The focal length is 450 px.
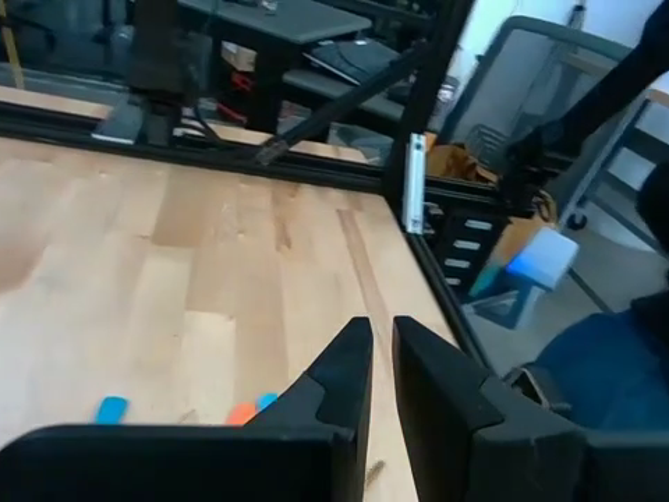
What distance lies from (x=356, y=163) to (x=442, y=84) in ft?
0.65

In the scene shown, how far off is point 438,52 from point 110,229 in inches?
18.60

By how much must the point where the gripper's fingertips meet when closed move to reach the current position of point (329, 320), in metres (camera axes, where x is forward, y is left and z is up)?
(0.353, 0.016, -0.051)

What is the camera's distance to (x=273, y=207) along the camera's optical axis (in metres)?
0.62

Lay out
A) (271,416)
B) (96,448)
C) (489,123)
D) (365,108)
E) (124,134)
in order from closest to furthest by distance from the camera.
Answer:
(96,448), (271,416), (124,134), (365,108), (489,123)

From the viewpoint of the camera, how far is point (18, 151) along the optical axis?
57.2 centimetres

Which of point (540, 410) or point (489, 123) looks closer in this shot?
point (540, 410)

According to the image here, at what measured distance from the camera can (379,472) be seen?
33.6 centimetres

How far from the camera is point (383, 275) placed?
55.3 centimetres

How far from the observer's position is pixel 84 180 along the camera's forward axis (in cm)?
55.4

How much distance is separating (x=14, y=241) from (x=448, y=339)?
17.69 inches

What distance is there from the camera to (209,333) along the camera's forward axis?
407 mm

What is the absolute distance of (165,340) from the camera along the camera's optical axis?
388mm

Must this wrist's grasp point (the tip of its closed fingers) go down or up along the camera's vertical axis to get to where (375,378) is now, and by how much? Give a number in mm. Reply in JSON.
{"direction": "down", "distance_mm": 97}

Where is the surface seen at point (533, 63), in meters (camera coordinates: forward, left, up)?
(1.269, -0.561, 0.530)

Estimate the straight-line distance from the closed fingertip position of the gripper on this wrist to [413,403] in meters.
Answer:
0.03

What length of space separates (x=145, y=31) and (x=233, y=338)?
1.228ft

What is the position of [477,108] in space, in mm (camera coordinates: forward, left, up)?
(1347, -427, 427)

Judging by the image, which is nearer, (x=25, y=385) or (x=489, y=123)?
(x=25, y=385)

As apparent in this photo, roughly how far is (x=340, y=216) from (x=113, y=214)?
292 millimetres

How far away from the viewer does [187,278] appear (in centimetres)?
46.1

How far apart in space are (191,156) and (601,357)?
0.65m

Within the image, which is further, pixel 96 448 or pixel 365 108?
pixel 365 108

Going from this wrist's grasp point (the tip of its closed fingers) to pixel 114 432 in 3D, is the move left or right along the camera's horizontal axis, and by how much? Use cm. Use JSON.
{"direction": "left", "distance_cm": 2.8}

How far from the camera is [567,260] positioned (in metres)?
0.97

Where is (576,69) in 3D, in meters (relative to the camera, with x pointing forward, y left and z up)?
(1.223, -0.660, 0.497)

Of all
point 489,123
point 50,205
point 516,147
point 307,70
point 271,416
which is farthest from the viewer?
point 489,123
